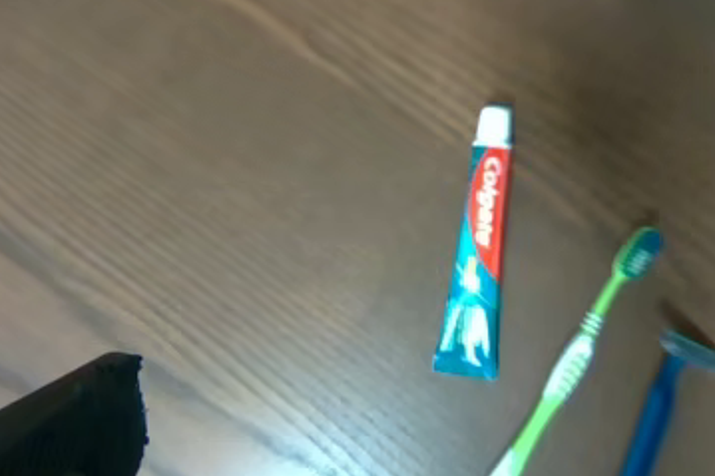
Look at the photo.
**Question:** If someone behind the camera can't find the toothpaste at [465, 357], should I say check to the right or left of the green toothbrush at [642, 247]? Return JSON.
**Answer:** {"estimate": "left"}

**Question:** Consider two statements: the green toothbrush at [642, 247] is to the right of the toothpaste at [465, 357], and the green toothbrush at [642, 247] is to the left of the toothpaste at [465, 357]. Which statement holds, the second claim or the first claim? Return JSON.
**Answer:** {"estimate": "the first claim"}

